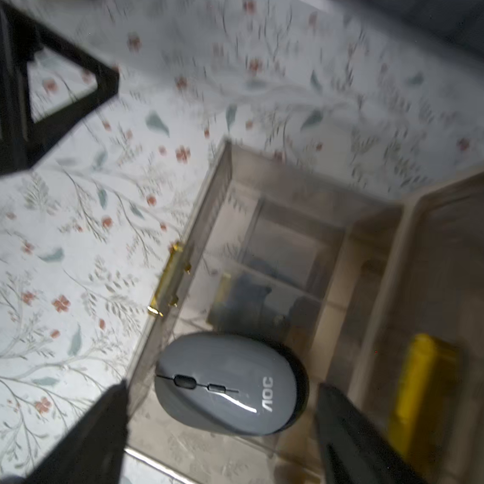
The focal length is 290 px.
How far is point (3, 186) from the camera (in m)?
0.313
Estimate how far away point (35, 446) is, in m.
0.286
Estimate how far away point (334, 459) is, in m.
0.090
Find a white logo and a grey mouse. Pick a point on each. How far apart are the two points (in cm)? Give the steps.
White logo: pixel (267, 379), depth ≈ 19.7 cm
Grey mouse: pixel (230, 384), depth ≈ 19.7 cm
Offset across the image ≈ 2.6 cm
Depth offset = 19.7 - 19.7 = 0.0 cm
Total distance = sqrt(offset across the image^2 + depth offset^2) = sqrt(2.6^2 + 0.0^2) = 2.6 cm
